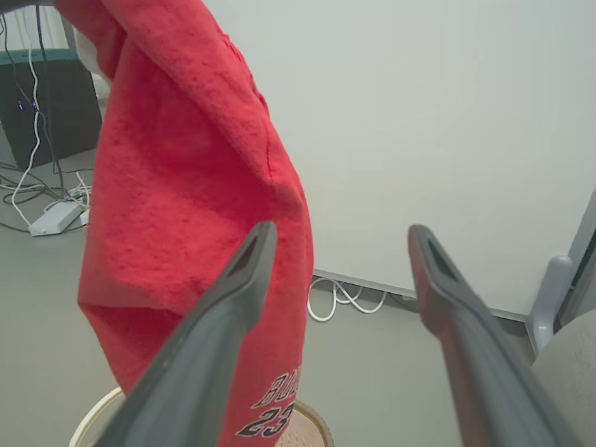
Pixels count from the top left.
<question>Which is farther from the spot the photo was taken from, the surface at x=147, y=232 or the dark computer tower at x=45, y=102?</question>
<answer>The dark computer tower at x=45, y=102.</answer>
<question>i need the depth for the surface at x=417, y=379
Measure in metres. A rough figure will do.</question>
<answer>0.65 metres.</answer>
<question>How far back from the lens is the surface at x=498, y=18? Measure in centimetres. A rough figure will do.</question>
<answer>47 centimetres.</answer>
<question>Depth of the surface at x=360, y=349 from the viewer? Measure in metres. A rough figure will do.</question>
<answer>0.73 metres.</answer>
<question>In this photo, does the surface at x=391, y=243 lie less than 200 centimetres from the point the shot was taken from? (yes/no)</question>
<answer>Yes.</answer>
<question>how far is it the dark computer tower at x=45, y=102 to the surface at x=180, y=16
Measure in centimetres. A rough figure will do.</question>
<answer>196 centimetres.</answer>
